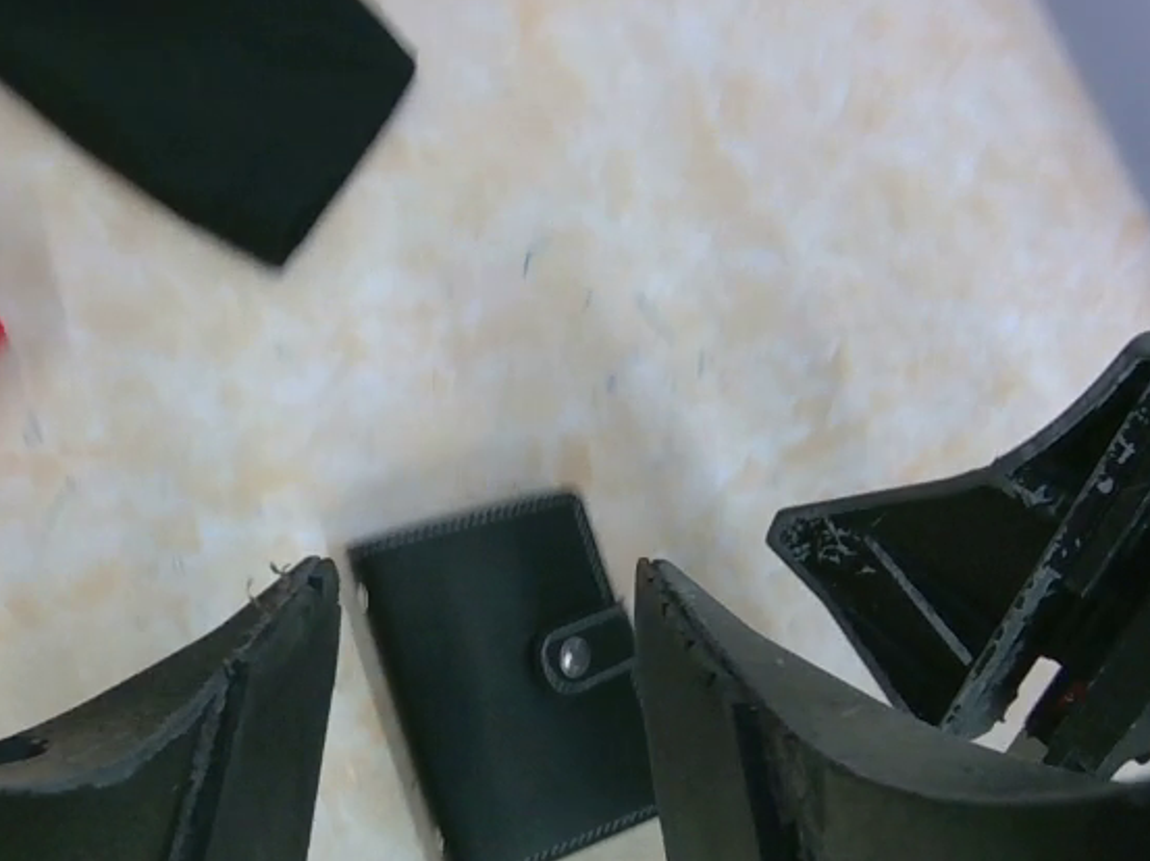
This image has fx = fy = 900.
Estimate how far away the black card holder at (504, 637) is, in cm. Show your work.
Physical size ≈ 10.3 cm
Edges: (464, 513), (571, 850)
Size in the image = sqrt((571 - 464)^2 + (850 - 513)^2) = 354 px
Distance = focal length * physical size / size in the image = 900 * 10.3 / 354 = 26.2 cm
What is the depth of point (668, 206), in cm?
38.2
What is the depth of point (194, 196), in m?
0.290
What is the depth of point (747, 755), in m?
0.093
